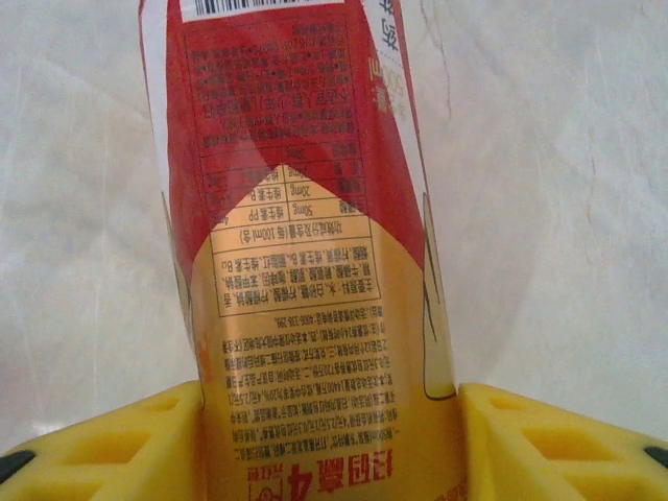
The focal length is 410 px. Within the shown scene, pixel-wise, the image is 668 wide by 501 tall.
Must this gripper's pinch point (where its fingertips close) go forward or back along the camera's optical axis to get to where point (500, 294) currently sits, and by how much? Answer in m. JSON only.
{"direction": "forward", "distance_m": 0.047}

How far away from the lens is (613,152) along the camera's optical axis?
0.148 metres

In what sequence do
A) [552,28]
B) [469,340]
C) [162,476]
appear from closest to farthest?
1. [162,476]
2. [469,340]
3. [552,28]

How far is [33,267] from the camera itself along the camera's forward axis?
144mm

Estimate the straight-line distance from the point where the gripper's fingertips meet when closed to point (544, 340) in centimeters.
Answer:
8.4

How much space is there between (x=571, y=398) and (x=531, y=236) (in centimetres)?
5.5

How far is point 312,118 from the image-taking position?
0.084m

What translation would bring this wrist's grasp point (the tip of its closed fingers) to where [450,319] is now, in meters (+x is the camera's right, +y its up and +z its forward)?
(0.040, 0.012, 0.046)

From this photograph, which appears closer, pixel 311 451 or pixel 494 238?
pixel 311 451

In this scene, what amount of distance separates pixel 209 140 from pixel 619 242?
14.1cm

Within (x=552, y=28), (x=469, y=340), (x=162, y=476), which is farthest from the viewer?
(x=552, y=28)

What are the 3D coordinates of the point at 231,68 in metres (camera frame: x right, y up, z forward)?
(-0.020, 0.038, 0.084)

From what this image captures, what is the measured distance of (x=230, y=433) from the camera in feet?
0.253

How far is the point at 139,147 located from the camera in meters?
0.152

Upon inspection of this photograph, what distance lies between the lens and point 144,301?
0.141 metres

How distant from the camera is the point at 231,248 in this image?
8.0 cm

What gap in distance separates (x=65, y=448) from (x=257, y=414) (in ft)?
0.102

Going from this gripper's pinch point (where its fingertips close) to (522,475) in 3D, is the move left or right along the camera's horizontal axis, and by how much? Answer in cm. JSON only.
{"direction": "right", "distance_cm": 2.9}

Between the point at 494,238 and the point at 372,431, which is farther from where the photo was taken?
the point at 494,238

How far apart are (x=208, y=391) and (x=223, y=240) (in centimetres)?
3.0

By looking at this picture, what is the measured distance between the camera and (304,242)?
81 millimetres

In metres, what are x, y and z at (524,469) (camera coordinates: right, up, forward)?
(0.030, -0.033, 0.062)

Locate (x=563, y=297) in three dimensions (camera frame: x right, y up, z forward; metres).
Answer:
(0.080, -0.016, 0.139)

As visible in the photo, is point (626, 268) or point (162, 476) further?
point (626, 268)

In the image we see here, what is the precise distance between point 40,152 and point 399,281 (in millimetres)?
147

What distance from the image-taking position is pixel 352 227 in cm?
8.2
